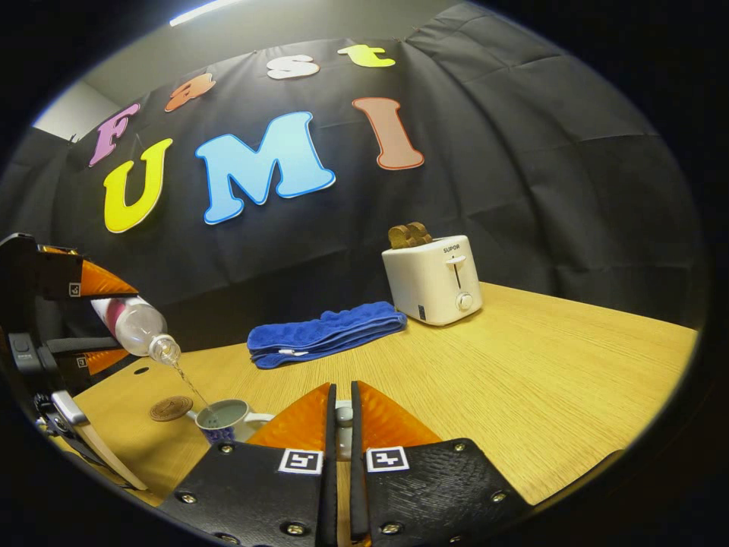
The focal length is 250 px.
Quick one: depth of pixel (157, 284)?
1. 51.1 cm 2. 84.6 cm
1. 51.1 cm
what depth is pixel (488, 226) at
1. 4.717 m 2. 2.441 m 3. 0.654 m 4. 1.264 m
3. 0.654 m
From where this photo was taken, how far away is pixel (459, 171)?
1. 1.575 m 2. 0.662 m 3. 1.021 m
2. 0.662 m
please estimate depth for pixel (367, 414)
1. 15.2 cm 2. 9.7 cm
2. 9.7 cm
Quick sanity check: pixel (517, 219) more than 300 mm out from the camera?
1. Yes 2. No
1. Yes
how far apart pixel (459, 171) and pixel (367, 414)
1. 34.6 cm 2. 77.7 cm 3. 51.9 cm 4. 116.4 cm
2. 77.7 cm
